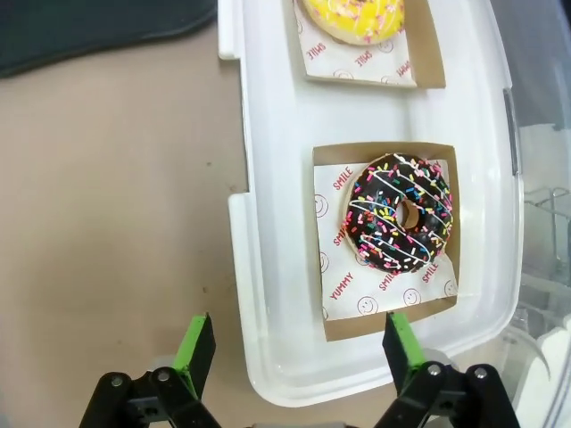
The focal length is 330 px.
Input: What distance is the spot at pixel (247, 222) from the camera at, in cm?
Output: 21.2 centimeters.
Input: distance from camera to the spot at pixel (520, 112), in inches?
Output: 10.4 inches.
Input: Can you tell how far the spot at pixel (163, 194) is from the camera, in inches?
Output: 8.8 inches.
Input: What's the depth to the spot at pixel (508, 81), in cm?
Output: 26.0 centimeters.
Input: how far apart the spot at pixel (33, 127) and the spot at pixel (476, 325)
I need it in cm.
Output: 45.3 centimeters.
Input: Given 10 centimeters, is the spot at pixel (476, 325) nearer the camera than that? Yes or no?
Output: No.
